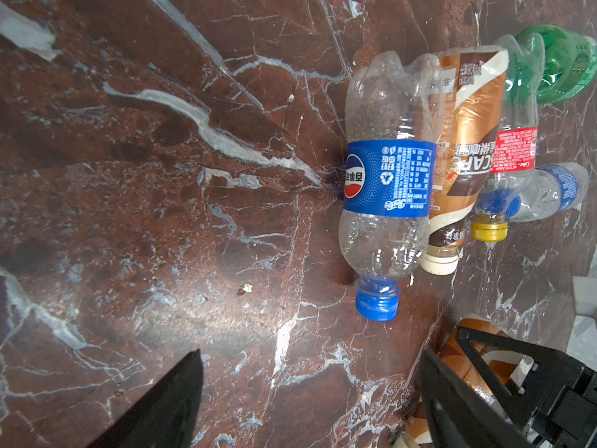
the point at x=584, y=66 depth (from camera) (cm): 22.6
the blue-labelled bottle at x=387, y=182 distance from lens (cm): 14.6
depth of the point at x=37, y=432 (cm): 13.1
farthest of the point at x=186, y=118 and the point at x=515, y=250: point at x=515, y=250
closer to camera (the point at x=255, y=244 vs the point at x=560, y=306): point at x=255, y=244
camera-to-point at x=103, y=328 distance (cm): 13.7
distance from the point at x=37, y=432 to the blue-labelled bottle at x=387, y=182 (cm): 21.7
